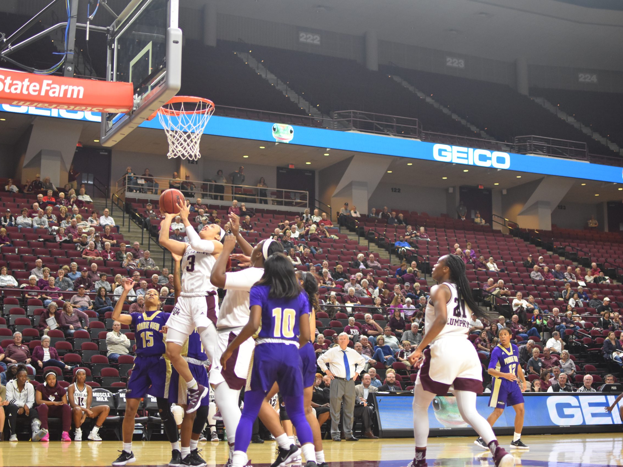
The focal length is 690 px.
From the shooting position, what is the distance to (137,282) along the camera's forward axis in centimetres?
1520

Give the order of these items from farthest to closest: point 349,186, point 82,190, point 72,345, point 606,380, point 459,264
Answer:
point 349,186 → point 82,190 → point 606,380 → point 72,345 → point 459,264

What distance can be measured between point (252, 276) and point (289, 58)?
28.1 metres

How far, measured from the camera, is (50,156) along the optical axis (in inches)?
888

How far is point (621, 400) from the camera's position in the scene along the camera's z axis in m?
14.6

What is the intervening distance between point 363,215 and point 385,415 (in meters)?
14.9

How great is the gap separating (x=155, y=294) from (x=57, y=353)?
5916mm

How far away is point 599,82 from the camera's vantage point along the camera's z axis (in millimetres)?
36951

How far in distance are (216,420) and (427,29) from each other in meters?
26.3

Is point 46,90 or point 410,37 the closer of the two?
point 46,90

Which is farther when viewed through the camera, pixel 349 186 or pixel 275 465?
pixel 349 186

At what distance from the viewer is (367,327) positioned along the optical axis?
1582cm

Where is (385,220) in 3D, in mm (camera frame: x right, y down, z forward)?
(2865, -500, 26777)

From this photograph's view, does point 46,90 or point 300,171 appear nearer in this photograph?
point 46,90

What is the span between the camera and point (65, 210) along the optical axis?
706 inches

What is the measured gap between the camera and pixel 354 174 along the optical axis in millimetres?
27302

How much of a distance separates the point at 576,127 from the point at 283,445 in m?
33.2

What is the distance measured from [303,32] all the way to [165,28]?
26198 mm

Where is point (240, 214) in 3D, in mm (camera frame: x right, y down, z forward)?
(-2320, -632, 22320)

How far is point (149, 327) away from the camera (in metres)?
6.62

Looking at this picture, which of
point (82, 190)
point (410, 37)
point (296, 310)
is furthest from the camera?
point (410, 37)

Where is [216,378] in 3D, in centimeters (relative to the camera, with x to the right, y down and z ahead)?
(-75, 114, 540)

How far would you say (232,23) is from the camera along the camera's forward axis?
31.9 m
